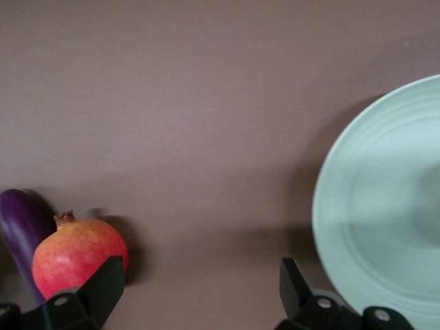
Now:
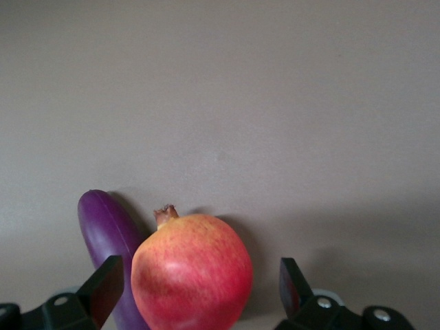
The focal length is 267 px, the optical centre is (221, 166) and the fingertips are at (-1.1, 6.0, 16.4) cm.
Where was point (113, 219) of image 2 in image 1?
[25, 217]
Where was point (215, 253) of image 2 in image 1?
[90, 253]
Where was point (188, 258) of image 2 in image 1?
[69, 257]
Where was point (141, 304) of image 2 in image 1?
[38, 283]
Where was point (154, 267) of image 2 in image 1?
[45, 262]
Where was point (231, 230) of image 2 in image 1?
[111, 232]
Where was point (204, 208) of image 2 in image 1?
[101, 209]
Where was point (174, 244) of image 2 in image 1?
[61, 247]
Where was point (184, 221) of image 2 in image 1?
[72, 229]
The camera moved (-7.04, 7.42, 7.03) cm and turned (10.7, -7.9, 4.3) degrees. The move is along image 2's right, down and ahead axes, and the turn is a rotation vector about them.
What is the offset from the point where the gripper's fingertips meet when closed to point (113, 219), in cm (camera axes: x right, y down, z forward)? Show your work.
In image 1: (25, 217)
Lens distortion: small
Without the rotation = (25, 217) rotated by (-10.7, 7.9, -4.3) degrees = (74, 277)
Shift in y = 277 − 219 = 58 px
Pixels from centre = 277 − 166 = 111 px
Depth = (focal length × move down − pixels from centre × move ahead) ÷ shift = (267 × 7.42 − 111 × 7.03) ÷ 58 = (1981.14 − 780.33) ÷ 58 = 1200.81 ÷ 58 = 20.7 cm
Right of the camera ≈ -8.5 cm
Down from the camera ≈ 4.2 cm
Offset = (right, down, depth) − fingertips = (-8.5, 4.2, 20.7) − (-1.1, 6.0, 16.4) = (-7.4, -1.8, 4.3) cm
Would the fingertips close on that exact spot? no
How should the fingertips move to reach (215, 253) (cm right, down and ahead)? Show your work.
In image 1: (90, 253)
Lens distortion: small
Without the rotation = (90, 253) rotated by (-10.7, 7.9, -4.3) degrees = (133, 314)
Shift in x = 133 − 215 = -82 px
Pixels from centre = 133 − 221 = -88 px
Depth = (focal length × move right − pixels from centre × move ahead) ÷ shift = (267 × (-7.04) − (-88) × 7.03) ÷ (-82) = (-1879.68 − (-618.64)) ÷ (-82) = -1261.04 ÷ (-82) = 15.4 cm
Right of the camera = (x − centre x) × depth ÷ focal length = (215 − 221) × 15.4 ÷ 267 = -0.3 cm
Down from the camera = (y − centre y) × depth ÷ focal length = (253 − 166) × 15.4 ÷ 267 = 5.0 cm
Offset = (right, down, depth) − fingertips = (-0.3, 5.0, 15.4) − (-1.1, 6.0, 16.4) = (0.8, -1.0, -1.0) cm
Would the fingertips close on that exact spot? maybe
